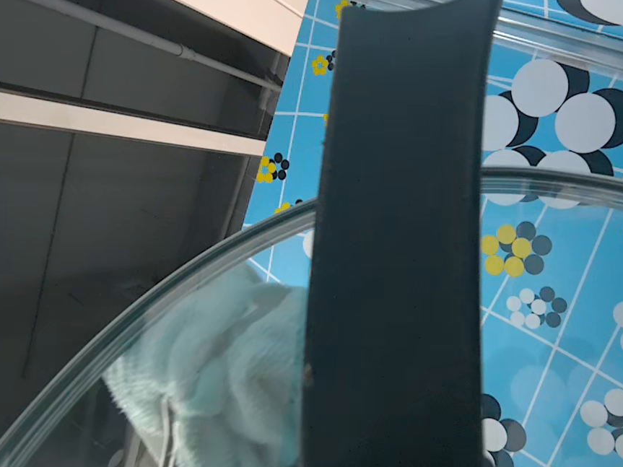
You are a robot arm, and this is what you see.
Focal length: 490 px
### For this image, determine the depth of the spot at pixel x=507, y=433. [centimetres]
70.6 centimetres

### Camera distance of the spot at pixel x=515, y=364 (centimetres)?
69.6 centimetres

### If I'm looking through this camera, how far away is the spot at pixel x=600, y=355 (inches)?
25.0 inches

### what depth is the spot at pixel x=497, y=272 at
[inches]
27.6 inches

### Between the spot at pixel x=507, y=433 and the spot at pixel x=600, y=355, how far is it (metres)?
0.176 metres

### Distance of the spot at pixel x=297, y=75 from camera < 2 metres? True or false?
True

